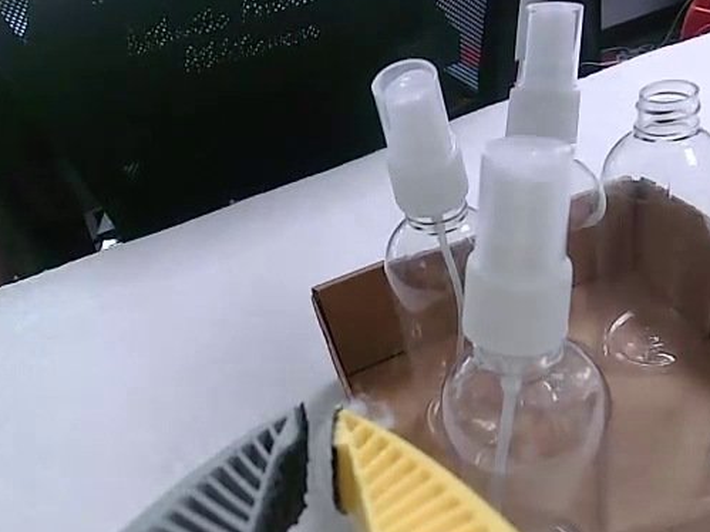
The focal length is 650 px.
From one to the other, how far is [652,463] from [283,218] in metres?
0.224

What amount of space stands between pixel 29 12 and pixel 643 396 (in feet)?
1.332

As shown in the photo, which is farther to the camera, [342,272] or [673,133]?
[342,272]

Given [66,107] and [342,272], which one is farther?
[66,107]

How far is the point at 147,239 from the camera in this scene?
375mm

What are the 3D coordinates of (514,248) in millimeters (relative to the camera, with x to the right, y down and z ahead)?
(30, -3, 121)

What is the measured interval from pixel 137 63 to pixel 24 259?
476mm

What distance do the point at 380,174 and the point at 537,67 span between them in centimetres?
17.5

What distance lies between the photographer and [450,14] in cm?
51.9

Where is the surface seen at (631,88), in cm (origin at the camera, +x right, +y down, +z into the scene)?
(16.7, -10.7, 39.9)

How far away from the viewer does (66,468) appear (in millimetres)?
263

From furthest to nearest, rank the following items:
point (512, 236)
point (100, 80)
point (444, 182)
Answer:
point (100, 80)
point (444, 182)
point (512, 236)

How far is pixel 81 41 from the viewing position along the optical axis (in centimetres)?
42.5

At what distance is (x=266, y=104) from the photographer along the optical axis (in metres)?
0.498

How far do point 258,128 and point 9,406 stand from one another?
0.936 ft

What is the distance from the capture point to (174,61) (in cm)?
45.3

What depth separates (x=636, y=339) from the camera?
25.2 cm

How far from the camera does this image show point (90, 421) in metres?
0.279

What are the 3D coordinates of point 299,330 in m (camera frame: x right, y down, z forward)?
(-0.026, 0.030, 0.299)

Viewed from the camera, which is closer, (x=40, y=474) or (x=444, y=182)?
(x=444, y=182)

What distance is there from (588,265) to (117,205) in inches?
14.24

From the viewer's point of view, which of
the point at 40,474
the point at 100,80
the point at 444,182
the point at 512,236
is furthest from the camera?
the point at 100,80

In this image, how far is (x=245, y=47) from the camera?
467 mm
